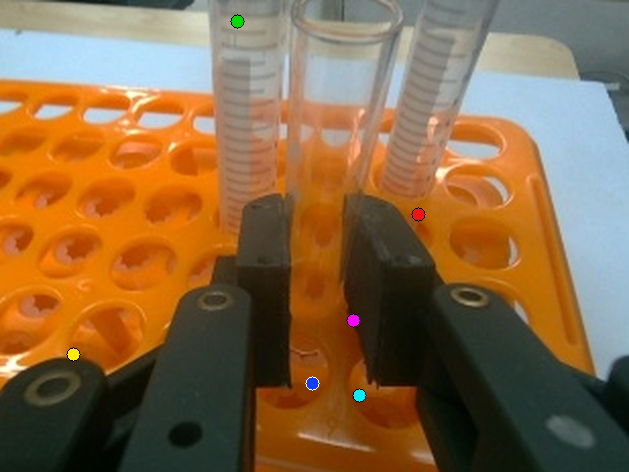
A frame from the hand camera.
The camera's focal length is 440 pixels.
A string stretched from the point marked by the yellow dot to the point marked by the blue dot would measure 2 in.
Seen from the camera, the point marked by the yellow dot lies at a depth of 4 in.
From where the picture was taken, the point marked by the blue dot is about 3 in away.
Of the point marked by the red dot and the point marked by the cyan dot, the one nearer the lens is the point marked by the cyan dot.
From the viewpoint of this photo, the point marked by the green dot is 3 in away.
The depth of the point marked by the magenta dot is 4 in.
